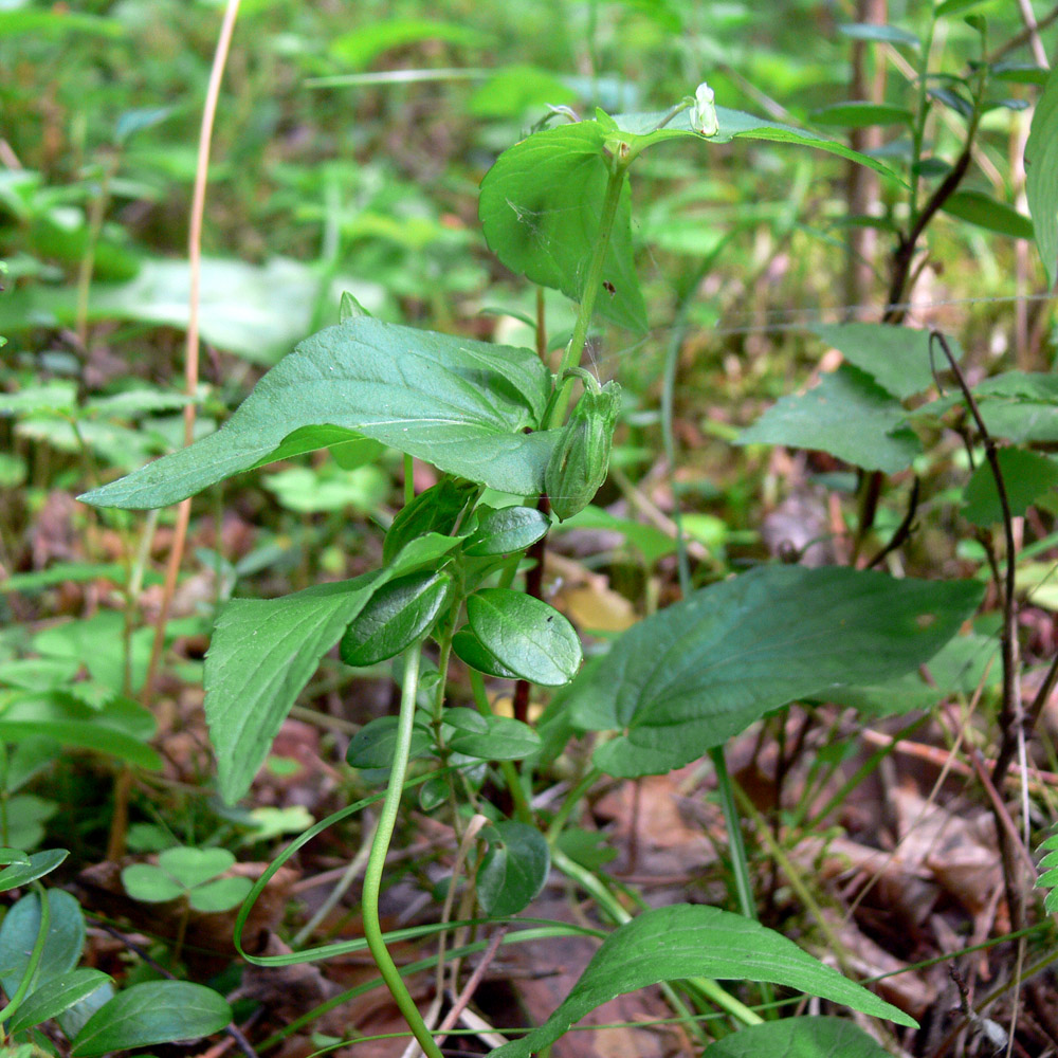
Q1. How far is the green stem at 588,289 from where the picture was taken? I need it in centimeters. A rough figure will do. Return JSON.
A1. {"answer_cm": 12}

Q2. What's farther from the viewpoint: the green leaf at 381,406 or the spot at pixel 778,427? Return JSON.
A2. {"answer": "spot at pixel 778,427"}

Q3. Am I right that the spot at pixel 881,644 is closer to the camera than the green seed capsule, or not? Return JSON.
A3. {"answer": false}

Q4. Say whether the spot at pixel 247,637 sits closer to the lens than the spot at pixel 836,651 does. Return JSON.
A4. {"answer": true}

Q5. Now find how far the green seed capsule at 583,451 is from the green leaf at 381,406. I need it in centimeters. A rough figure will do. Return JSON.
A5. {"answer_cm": 2}

